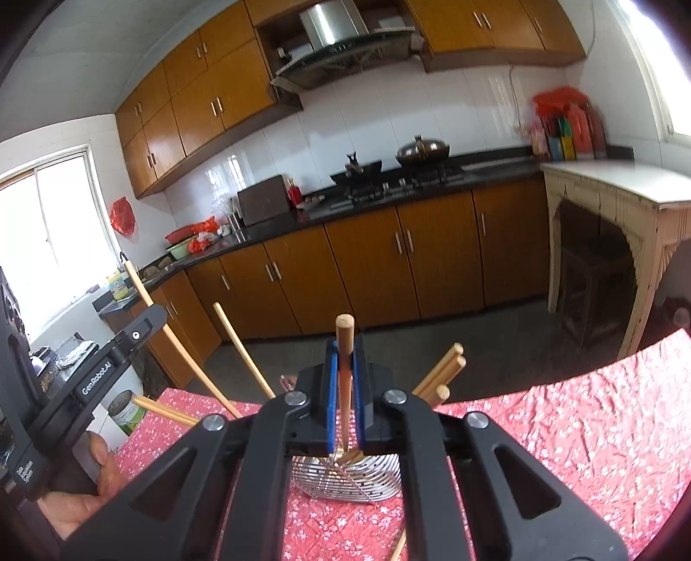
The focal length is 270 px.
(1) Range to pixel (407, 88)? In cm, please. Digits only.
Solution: 132
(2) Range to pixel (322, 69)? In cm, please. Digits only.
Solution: 114
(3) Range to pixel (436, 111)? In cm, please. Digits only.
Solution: 135
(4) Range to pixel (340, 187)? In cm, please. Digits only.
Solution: 170
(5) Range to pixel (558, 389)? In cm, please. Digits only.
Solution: 26
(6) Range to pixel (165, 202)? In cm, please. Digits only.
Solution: 207
